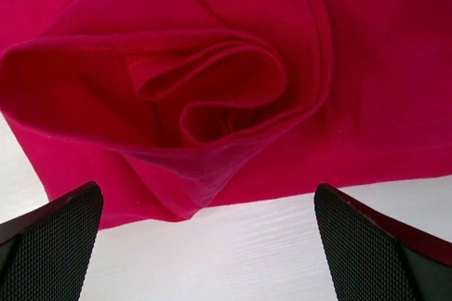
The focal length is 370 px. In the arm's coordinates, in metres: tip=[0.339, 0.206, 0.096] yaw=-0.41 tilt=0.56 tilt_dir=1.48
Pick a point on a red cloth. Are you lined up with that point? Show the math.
Red cloth: at (197, 66)
Spot straight below the gripper: (211, 179)
Gap right in the image ≈ -0.012 m
Gap up in the image ≈ 0.045 m
Image right, in the arm's axes = (cos(yaw), sin(yaw)) = (cos(-0.41), sin(-0.41)) = (0.917, -0.399)
Image up, in the arm's axes = (-sin(yaw), cos(yaw)) = (0.399, 0.917)
Move = gap right × image right + gap up × image up = -0.012 × (0.917, -0.399) + 0.045 × (0.399, 0.917) = (0.007, 0.046) m
Goal = tip + move = (0.339, 0.206) + (0.007, 0.046) = (0.346, 0.252) m
Length of the move = √(0.007² + 0.046²) = 0.047 m
Lined up (within 0.02 m)? 0.047 ≥ 0.02, so no
